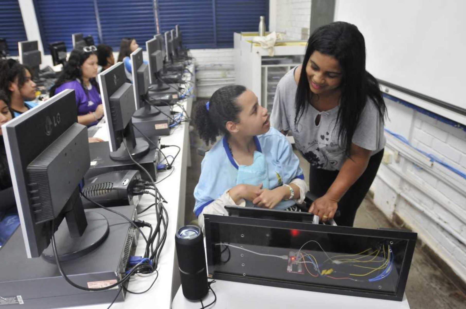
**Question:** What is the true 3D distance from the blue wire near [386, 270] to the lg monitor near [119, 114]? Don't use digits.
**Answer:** One hundred thirteen centimetres

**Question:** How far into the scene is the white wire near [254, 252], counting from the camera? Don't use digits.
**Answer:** One hundred twenty-six centimetres

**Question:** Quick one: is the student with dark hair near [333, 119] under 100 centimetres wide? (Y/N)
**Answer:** Y

